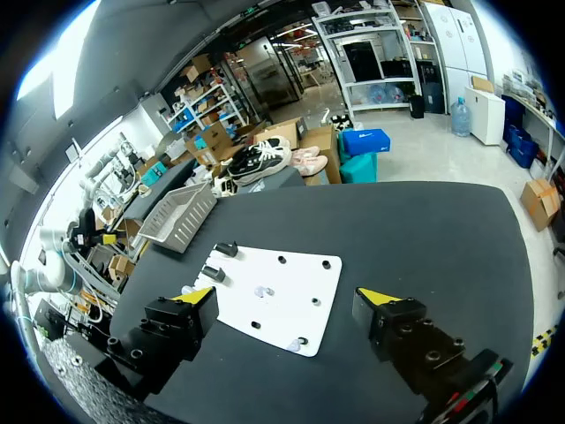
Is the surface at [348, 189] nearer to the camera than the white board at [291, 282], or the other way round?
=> white board at [291, 282]
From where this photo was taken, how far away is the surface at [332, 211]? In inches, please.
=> 14.3
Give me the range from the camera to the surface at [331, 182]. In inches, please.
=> 45.8
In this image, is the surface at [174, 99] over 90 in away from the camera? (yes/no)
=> Yes
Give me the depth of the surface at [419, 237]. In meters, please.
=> 0.246
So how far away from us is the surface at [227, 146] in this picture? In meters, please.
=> 2.689
